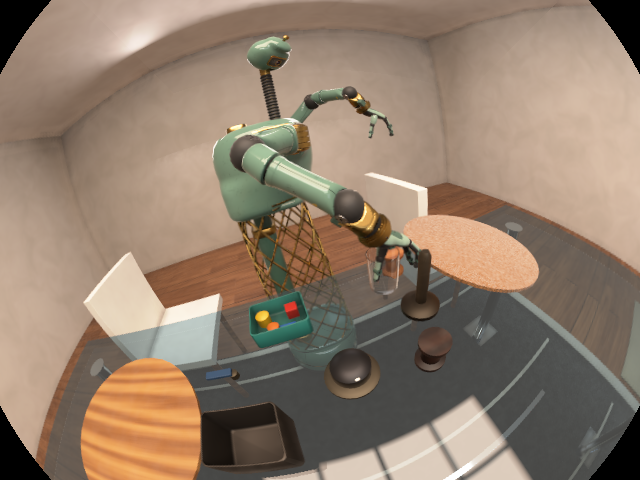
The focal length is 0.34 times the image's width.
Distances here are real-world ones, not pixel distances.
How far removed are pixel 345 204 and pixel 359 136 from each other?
293.9 centimetres

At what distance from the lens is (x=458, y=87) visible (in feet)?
7.80

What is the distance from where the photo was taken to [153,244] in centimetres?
256.7

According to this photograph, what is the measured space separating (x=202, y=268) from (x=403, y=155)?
338.0 centimetres

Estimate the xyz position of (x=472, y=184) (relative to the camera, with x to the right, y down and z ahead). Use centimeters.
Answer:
(260.0, -94.6, 298.5)

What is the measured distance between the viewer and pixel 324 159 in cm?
284.4

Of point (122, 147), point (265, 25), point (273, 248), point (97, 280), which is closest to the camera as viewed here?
point (273, 248)

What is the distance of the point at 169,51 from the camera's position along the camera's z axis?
140.9 centimetres

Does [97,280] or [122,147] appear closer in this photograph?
[122,147]

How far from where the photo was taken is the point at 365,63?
237.9 centimetres

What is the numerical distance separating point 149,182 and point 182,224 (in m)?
0.78

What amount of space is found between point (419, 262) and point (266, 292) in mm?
677

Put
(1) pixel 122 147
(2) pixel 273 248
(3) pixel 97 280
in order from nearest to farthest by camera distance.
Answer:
(2) pixel 273 248, (1) pixel 122 147, (3) pixel 97 280

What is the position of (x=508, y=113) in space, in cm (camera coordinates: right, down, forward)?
(256.4, -172.1, 179.0)

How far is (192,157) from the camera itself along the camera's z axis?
2.33m

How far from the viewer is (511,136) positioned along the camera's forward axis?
1913mm

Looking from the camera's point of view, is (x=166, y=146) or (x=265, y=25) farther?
(x=166, y=146)

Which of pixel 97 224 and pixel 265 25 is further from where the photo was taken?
pixel 97 224

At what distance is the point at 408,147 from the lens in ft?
10.18

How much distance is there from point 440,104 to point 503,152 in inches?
57.73

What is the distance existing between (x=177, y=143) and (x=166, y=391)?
112.95 inches

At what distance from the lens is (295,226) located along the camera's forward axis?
3024 millimetres

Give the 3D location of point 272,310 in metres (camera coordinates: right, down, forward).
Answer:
(-0.117, 0.173, 0.505)
